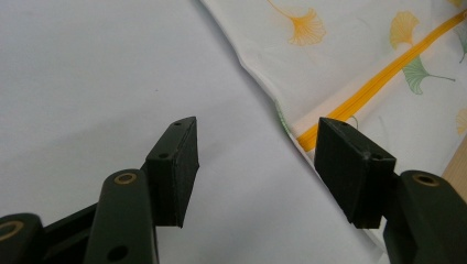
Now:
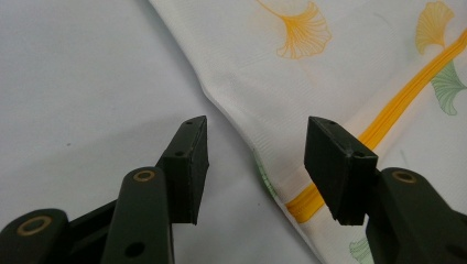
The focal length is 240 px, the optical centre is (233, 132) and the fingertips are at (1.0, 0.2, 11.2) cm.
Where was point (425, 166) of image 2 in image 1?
[399, 129]
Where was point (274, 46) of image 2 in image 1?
[286, 37]
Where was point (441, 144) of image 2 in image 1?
[410, 114]
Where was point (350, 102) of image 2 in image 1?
[341, 78]
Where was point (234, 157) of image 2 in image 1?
[259, 109]
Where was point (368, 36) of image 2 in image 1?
[353, 34]
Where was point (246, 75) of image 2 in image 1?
[268, 53]
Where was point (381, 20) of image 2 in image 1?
[363, 23]
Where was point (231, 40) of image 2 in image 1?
[257, 30]
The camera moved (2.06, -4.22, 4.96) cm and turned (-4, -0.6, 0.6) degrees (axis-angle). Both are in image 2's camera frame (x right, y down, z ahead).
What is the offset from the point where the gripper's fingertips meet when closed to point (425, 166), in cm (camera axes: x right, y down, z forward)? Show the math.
In image 1: (399, 129)
Lens distortion: small
Corrected for the turn = (399, 129) rotated by (4, 0.6, -0.6) degrees = (403, 110)
Shift in y = 110 - 166 = -56 px
Pixels from centre = 110 - 132 = -22 px
Depth = (focal length * move down - pixels from centre * move ahead) / shift = (240 * (-4.22) - (-22) * 4.96) / (-56) = (-1012.8 - (-109.12)) / (-56) = -903.68 / (-56) = 16.1 cm
Right of the camera = (x - centre x) * depth / focal length = (425 - 233) * 16.1 / 240 = 12.9 cm
Down from the camera = (y - centre y) * depth / focal length = (166 - 132) * 16.1 / 240 = 2.3 cm
From the fingertips = (right, down, depth) - fingertips = (12.9, 2.3, 16.1) - (1.0, 0.2, 11.2) = (11.9, 2.1, 4.9) cm
Between the fingers? no
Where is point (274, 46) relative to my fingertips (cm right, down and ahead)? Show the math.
In image 1: (286, 37)
Lens distortion: small
Corrected for the turn = (286, 37) rotated by (4, 0.6, -0.6) degrees = (289, 16)
Shift in y = 16 - 46 = -30 px
Pixels from centre = 16 - 132 = -116 px
Depth = (focal length * move down - pixels from centre * move ahead) / shift = (240 * (-4.22) - (-116) * 4.96) / (-30) = (-1012.8 - (-575.36)) / (-30) = -437.44 / (-30) = 14.6 cm
Right of the camera = (x - centre x) * depth / focal length = (274 - 233) * 14.6 / 240 = 2.5 cm
Down from the camera = (y - centre y) * depth / focal length = (46 - 132) * 14.6 / 240 = -5.2 cm
From the fingertips = (right, down, depth) - fingertips = (2.5, -5.2, 14.6) - (1.0, 0.2, 11.2) = (1.5, -5.4, 3.4) cm
Between the fingers? no
